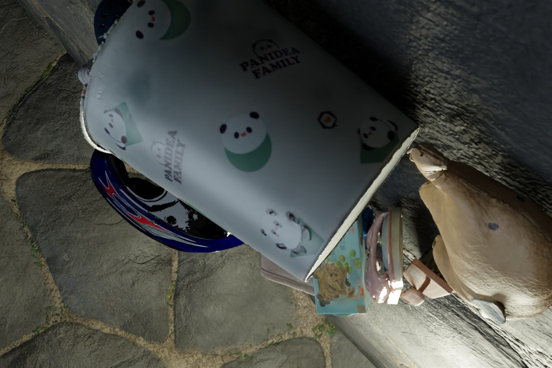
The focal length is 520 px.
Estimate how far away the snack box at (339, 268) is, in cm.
77.6
